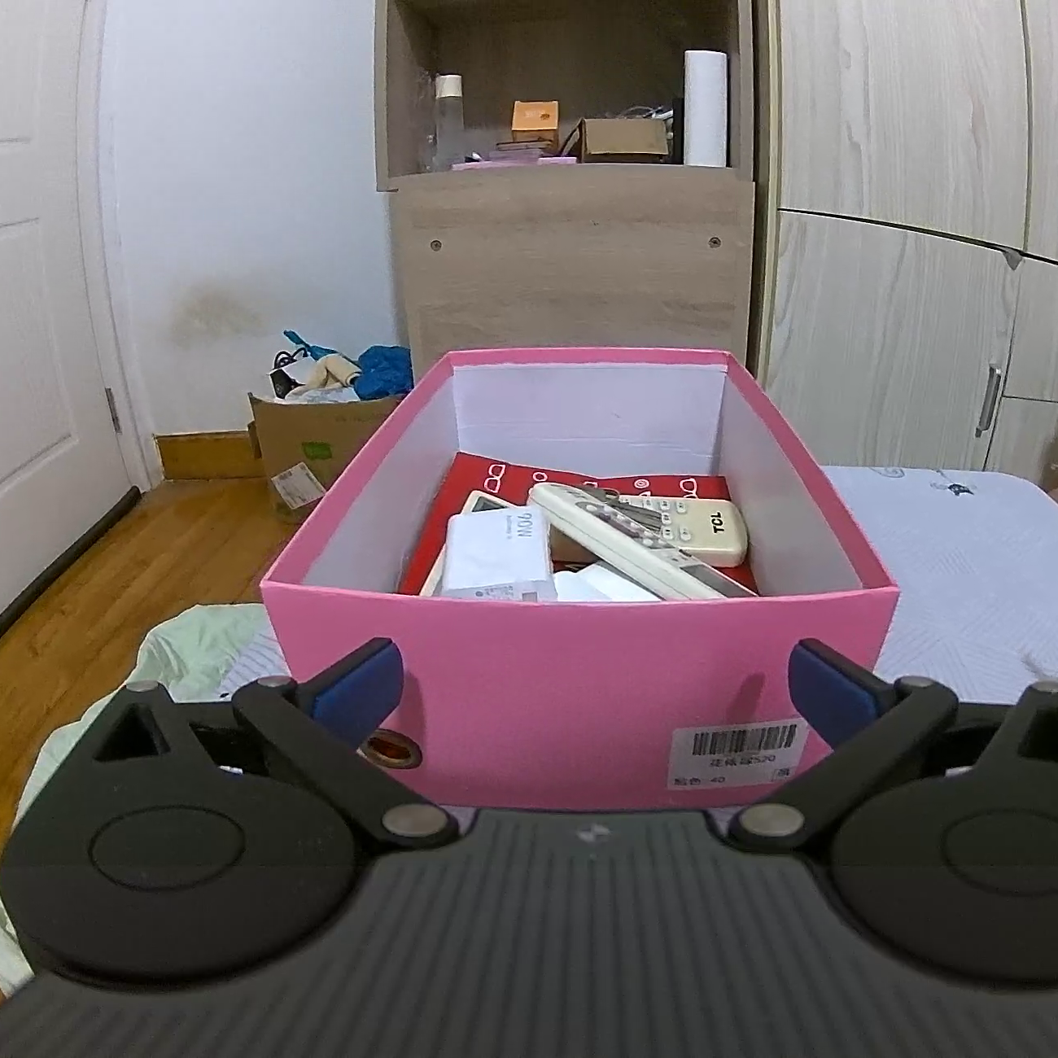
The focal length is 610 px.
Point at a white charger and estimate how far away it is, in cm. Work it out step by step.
Pixel: (498, 553)
Opposite edges: (445, 553), (549, 553)
Span in pixels = 549 - 445 = 104 px
True span ~ 5.0 cm
Distance from the camera = focal length * true span / span in pixels = 610 * 5.0 / 104 = 29.3 cm
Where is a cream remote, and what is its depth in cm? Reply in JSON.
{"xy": [615, 538], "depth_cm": 31.2}
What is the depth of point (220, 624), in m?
0.745
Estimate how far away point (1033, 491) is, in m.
0.472
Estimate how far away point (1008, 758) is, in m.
0.061
